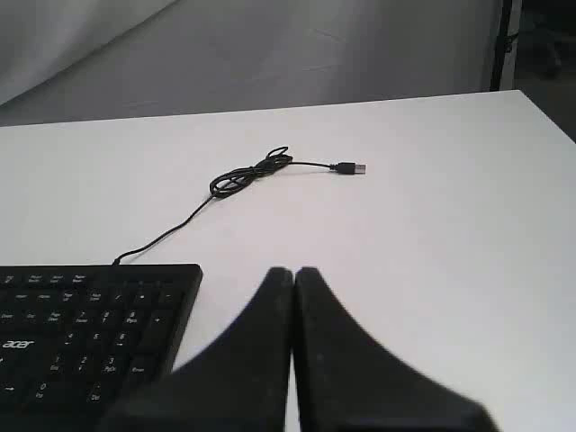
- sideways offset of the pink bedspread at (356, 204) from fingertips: Not visible
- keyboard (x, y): (82, 334)
